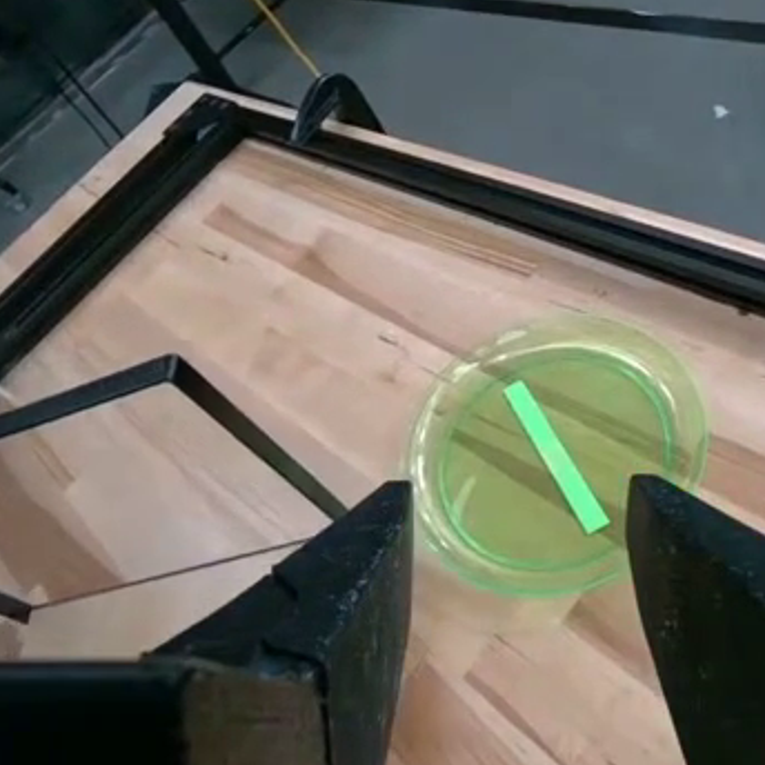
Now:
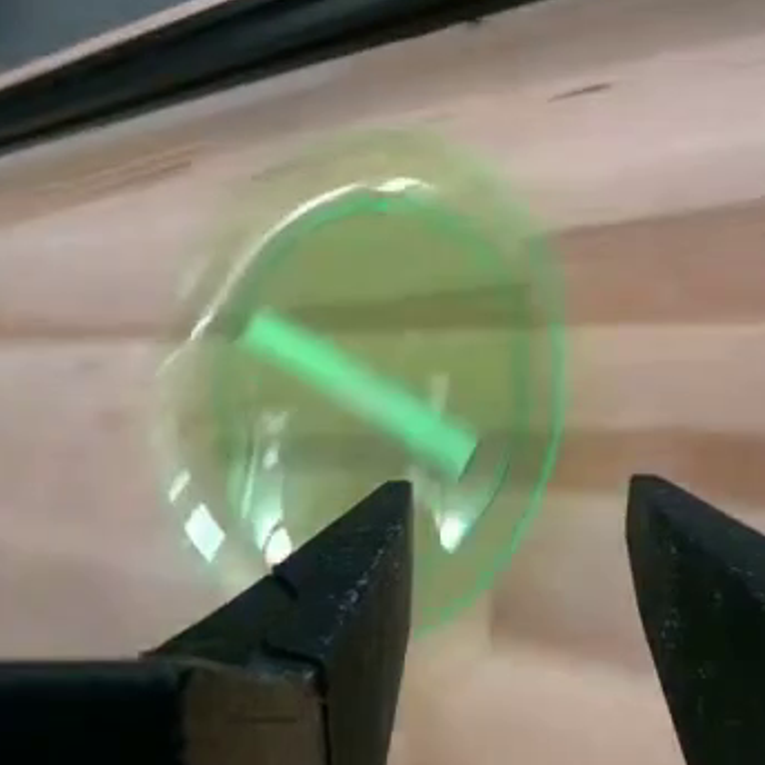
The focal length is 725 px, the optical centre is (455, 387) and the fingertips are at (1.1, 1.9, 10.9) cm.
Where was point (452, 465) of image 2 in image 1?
[587, 523]
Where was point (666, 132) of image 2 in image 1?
out of view
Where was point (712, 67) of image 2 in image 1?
out of view
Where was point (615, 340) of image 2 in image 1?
[721, 507]
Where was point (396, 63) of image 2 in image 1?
[685, 303]
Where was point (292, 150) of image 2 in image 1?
[596, 308]
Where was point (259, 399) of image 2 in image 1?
[490, 420]
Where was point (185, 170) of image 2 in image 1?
[521, 276]
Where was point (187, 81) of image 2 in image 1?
[553, 232]
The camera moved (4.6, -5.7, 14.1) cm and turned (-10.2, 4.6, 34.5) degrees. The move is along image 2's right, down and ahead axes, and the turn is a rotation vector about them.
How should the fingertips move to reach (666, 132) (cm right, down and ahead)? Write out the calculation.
In image 1: out of view, so can't triangulate
Estimated depth ≈ 18.6 cm
Right of the camera = (x - centre x) × depth / focal length = (666 - 455) × 18.6 / 725 = 5.4 cm
Down from the camera = (y - centre y) × depth / focal length = (132 - 387) × 18.6 / 725 = -6.5 cm
Offset = (right, down, depth) - fingertips = (5.4, -6.5, 18.6) - (1.1, 1.9, 10.9) = (4.3, -8.4, 7.7) cm
Between the fingers? no
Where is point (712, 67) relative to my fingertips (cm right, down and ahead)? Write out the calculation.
In image 1: out of view, so can't triangulate
Estimated depth ≈ 18.1 cm
Right of the camera = (x - centre x) × depth / focal length = (712 - 455) × 18.1 / 725 = 6.4 cm
Down from the camera = (y - centre y) × depth / focal length = (67 - 387) × 18.1 / 725 = -8.0 cm
Offset = (right, down, depth) - fingertips = (6.4, -8.0, 18.1) - (1.1, 1.9, 10.9) = (5.3, -9.9, 7.2) cm
Between the fingers? no
